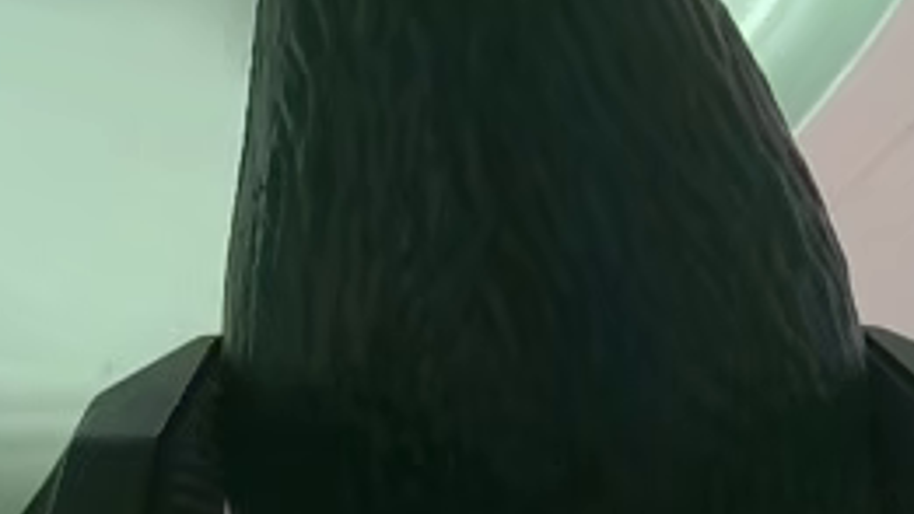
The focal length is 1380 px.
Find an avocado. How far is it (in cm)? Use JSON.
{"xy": [544, 410], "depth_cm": 9.8}
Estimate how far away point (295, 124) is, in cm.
11.1
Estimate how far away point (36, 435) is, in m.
0.202
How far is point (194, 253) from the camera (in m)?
0.195
